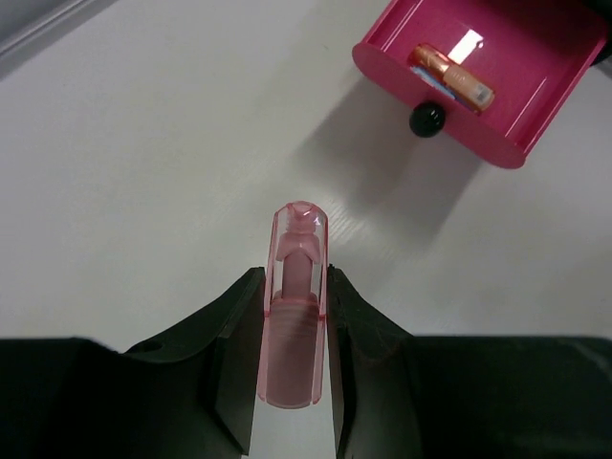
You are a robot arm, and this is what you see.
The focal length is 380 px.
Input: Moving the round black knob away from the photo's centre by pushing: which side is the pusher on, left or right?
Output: Left
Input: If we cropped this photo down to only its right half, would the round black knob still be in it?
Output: Yes
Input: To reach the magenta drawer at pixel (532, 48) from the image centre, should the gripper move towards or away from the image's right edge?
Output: Towards
